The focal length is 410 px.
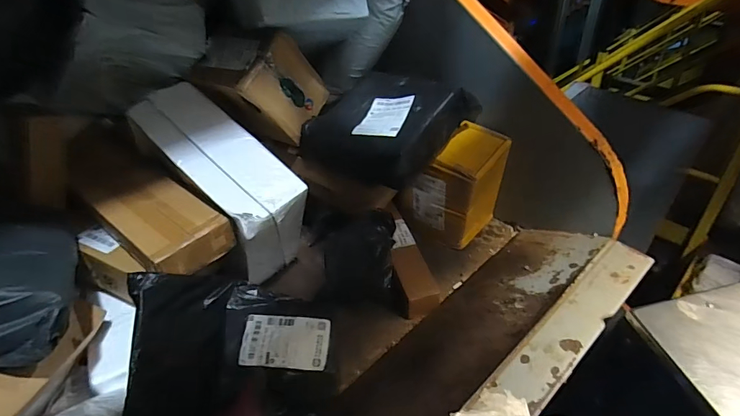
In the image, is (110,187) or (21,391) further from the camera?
(110,187)

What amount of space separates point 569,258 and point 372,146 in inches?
15.11

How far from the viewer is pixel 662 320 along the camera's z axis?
53.6 cm

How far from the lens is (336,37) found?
2.439 feet

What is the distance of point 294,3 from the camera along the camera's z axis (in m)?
0.620

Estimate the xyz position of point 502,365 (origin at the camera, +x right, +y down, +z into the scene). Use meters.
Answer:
(0.176, 0.211, 0.554)

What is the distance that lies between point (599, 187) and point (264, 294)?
58.6 cm

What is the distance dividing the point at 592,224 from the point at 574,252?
6.8 centimetres

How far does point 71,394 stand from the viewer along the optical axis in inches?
24.94

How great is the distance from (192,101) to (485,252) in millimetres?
603

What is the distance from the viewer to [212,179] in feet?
2.054

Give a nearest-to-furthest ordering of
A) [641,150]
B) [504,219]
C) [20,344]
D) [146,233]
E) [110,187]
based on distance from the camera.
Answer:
[20,344]
[146,233]
[110,187]
[504,219]
[641,150]

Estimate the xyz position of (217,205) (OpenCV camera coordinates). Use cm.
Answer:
(-22.5, -0.4, 60.9)

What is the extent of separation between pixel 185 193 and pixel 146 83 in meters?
0.219

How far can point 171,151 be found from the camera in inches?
25.00

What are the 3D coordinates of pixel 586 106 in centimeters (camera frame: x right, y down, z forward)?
(72.8, -34.1, 139.6)

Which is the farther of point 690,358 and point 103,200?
point 103,200

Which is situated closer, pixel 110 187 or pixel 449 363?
pixel 449 363

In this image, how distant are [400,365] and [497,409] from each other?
17.1 centimetres

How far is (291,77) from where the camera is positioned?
27.26 inches

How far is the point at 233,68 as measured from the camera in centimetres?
66.5

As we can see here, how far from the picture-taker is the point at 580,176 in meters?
0.723

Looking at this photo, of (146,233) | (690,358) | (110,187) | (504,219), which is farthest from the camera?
(504,219)
